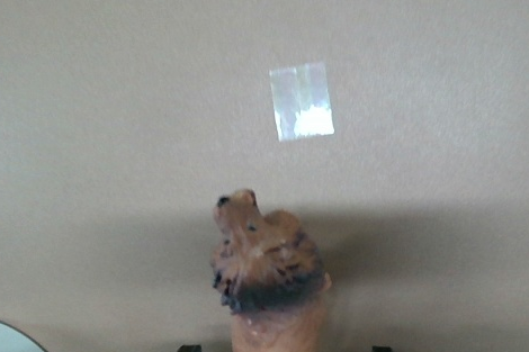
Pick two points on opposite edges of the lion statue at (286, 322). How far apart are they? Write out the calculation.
Physical span ≈ 3.1 cm
Endpoints: (230, 333), (326, 315)
Apparent span = √((326 − 230)² + (333 − 315)²) = 98 px
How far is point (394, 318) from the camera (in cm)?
18.4
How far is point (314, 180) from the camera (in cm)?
18.2
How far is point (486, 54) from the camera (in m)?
0.17
